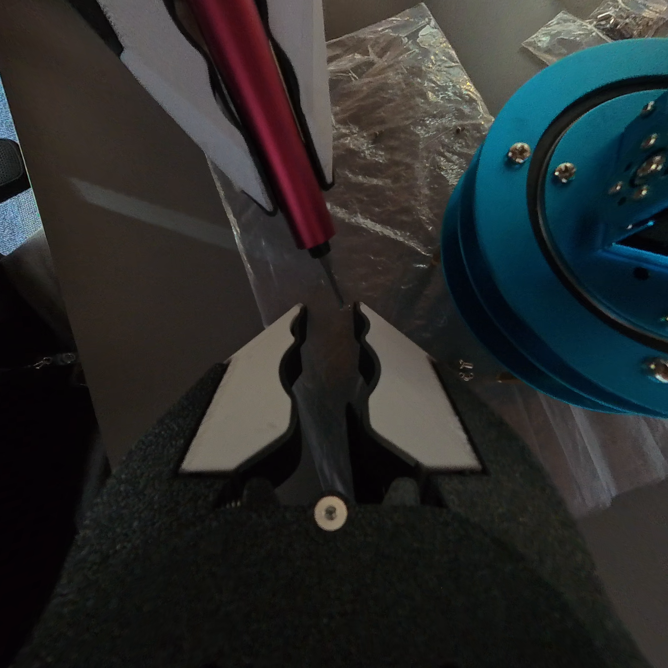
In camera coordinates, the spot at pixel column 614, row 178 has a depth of 75 mm.
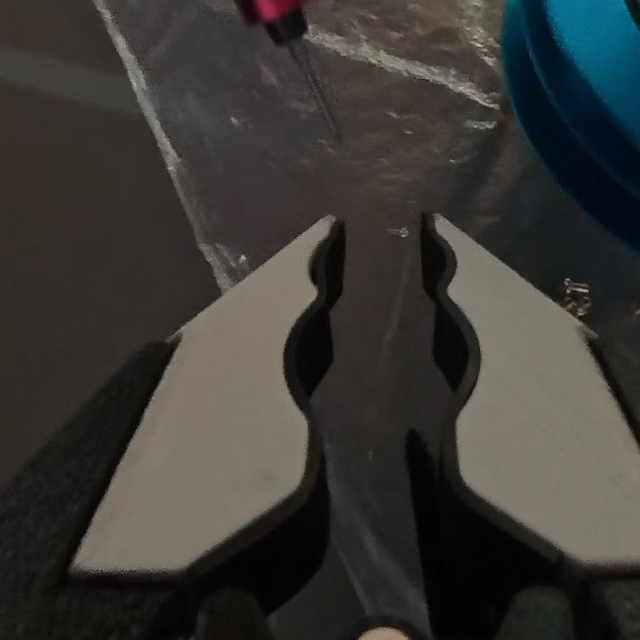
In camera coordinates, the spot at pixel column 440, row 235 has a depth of 120 mm.
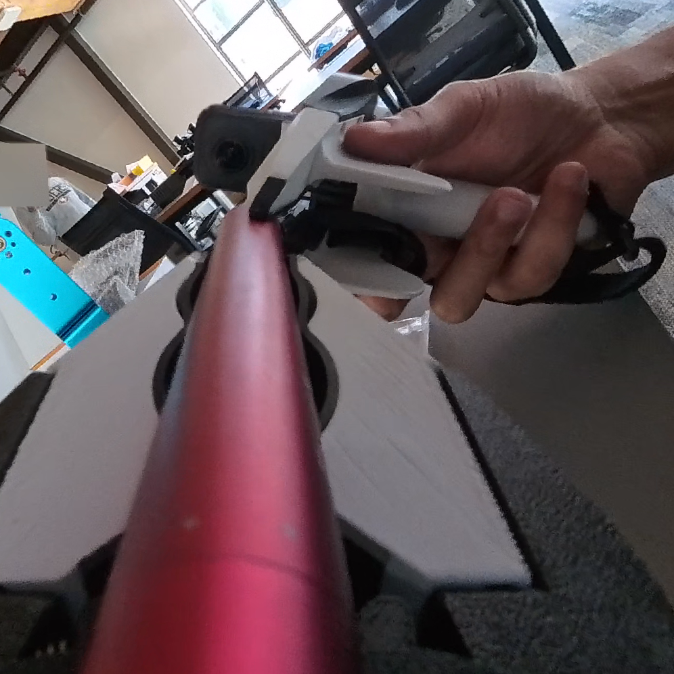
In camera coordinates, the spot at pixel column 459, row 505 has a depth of 76 mm.
